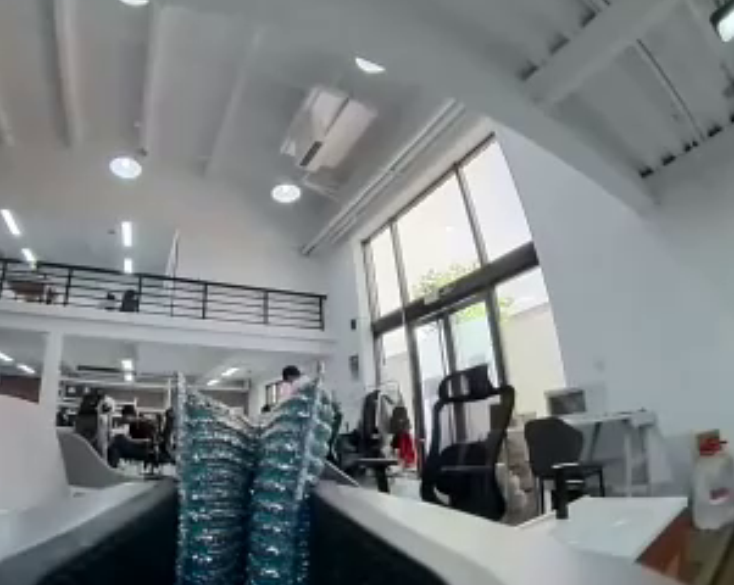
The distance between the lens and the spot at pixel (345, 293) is 21 ft.
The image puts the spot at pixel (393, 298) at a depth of 19 ft.
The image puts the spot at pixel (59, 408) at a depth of 13 ft.
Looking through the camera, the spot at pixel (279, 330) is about 20 ft away.
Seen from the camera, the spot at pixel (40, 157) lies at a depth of 14 ft.
